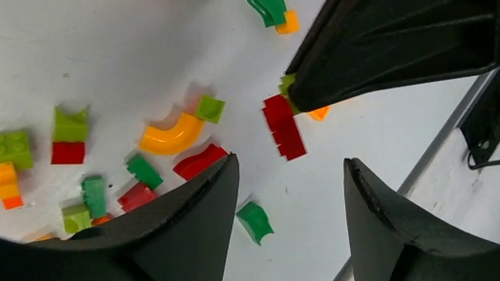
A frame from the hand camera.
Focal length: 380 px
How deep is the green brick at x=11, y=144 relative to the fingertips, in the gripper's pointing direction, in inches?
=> 1.2 inches
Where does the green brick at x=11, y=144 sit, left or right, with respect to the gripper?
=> Left
